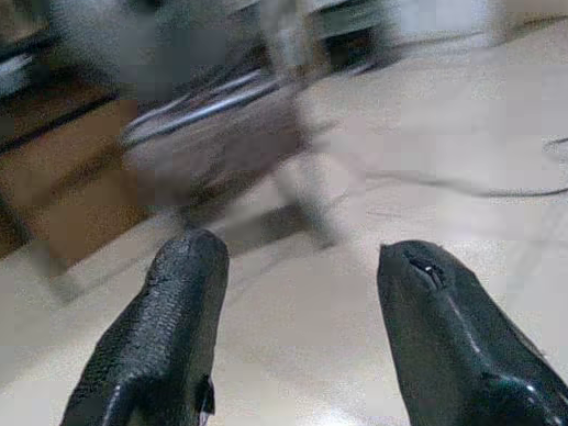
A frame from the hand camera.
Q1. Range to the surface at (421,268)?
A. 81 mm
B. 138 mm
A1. A. 81 mm

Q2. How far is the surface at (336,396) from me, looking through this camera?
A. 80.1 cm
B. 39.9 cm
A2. A. 80.1 cm

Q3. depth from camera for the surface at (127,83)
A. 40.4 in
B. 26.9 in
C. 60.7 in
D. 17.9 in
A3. A. 40.4 in

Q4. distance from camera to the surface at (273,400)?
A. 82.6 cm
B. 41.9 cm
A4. A. 82.6 cm

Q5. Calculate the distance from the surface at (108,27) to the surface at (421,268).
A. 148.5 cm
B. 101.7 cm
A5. B. 101.7 cm

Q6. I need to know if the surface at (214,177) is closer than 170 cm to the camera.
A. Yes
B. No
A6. A. Yes

